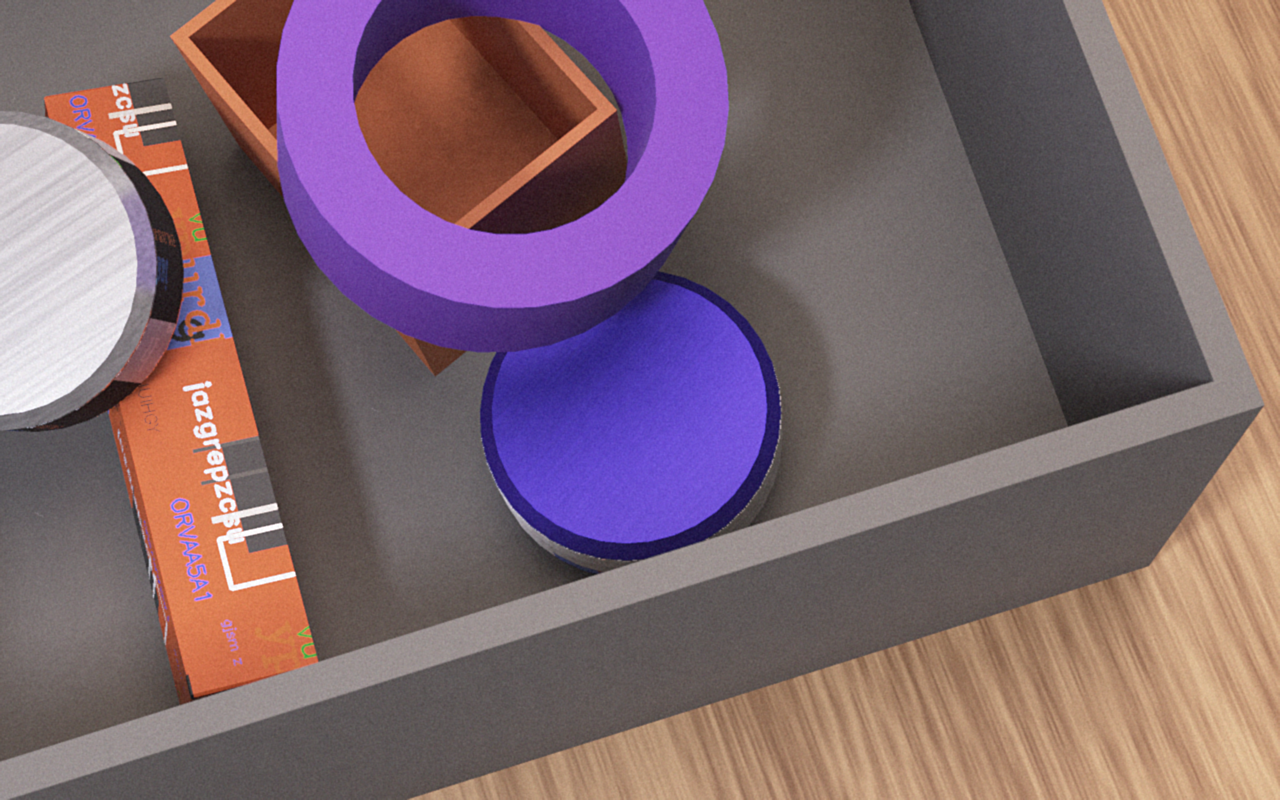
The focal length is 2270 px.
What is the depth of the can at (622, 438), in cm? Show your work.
Actual size ≈ 8.4 cm
Endpoints: (504, 498), (772, 364)
Size in pixels = √((772 - 504)² + (498 - 364)²) = 300 px
Depth = focal length × actual size / size in pixels = 2270 × 8.4 / 300 = 63.6 cm
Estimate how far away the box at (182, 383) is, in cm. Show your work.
Actual size ≈ 3.2 cm
Endpoints: (127, 397), (240, 369)
Size in pixels = √((240 - 127)² + (397 - 369)²) = 116 px
Depth = focal length × actual size / size in pixels = 2270 × 3.2 / 116 = 62.6 cm
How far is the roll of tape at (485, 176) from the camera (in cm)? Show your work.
Actual size ≈ 10.9 cm
Endpoints: (280, 176), (713, 176)
Size in pixels = 713 - 280 = 433 px
Depth = focal length × actual size / size in pixels = 2270 × 10.9 / 433 = 57.1 cm
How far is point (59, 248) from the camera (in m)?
0.596
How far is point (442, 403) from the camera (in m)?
0.674
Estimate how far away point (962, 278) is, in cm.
67.3
